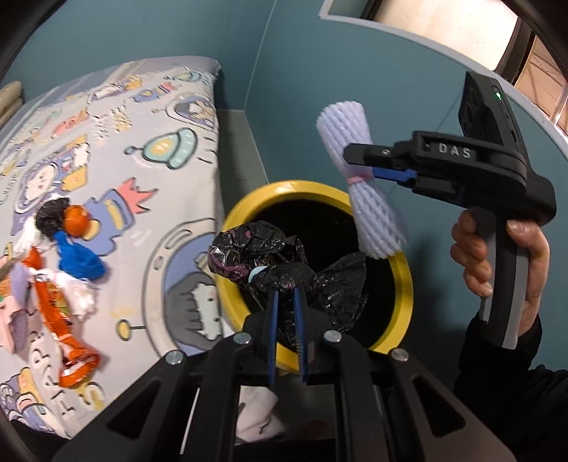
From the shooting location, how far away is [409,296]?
266mm

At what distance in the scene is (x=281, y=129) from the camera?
91.5 centimetres

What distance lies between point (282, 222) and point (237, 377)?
0.949 feet

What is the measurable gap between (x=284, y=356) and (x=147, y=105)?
28.96 inches

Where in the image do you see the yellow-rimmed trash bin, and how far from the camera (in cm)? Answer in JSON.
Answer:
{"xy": [405, 274], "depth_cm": 28.8}

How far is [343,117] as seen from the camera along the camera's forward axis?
0.543 ft

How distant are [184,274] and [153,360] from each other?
0.395 ft

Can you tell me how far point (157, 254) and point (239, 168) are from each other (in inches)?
37.66

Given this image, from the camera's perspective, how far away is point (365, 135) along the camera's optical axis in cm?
16.7

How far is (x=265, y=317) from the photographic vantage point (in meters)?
0.093

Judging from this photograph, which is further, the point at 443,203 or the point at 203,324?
the point at 443,203

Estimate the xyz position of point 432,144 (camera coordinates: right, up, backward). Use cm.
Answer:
(8.9, 5.8, -9.9)

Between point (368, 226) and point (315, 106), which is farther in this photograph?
point (315, 106)

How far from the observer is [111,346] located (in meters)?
0.179

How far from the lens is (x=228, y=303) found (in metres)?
0.197

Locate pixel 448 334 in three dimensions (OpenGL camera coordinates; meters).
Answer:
(0.309, -0.175, -0.296)

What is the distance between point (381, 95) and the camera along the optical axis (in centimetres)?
38.8

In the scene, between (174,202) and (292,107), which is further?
(292,107)

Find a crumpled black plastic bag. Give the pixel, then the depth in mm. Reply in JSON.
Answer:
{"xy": [263, 254], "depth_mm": 148}
